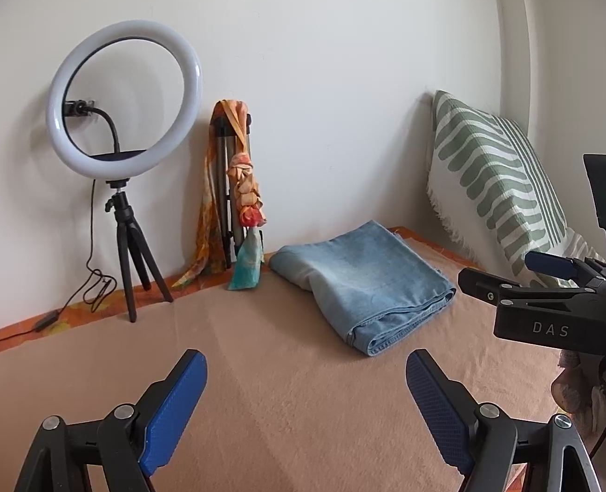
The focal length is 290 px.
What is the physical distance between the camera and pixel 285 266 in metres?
0.51

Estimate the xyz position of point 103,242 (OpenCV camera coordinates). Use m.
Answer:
(-0.380, -0.016, 0.450)

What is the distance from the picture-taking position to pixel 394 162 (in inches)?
28.13

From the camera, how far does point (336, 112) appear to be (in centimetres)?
58.6

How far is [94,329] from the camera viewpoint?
0.38 meters

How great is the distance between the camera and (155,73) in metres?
0.39

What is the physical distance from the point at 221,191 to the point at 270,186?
0.12 meters

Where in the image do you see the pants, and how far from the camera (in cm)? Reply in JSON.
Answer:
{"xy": [368, 282], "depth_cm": 45.7}

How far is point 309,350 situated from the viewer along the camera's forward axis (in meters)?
0.37

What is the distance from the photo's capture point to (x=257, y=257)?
486mm

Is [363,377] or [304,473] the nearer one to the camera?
[304,473]

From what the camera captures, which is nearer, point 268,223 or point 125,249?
point 125,249

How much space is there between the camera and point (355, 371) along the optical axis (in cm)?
33.0

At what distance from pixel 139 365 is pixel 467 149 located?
2.712 ft

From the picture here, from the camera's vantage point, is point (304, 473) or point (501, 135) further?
point (501, 135)

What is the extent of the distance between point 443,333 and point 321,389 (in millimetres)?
218

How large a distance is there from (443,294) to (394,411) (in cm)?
22.3

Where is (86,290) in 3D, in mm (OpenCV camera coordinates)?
(-440, 78, 455)
